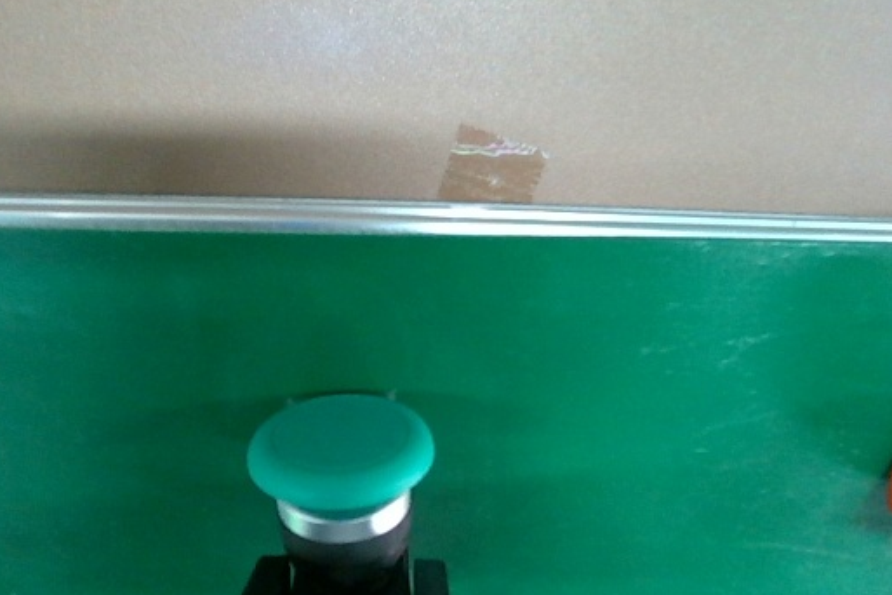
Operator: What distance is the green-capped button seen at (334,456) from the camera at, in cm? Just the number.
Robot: 13.1
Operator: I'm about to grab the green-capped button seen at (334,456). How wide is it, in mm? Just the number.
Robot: 37
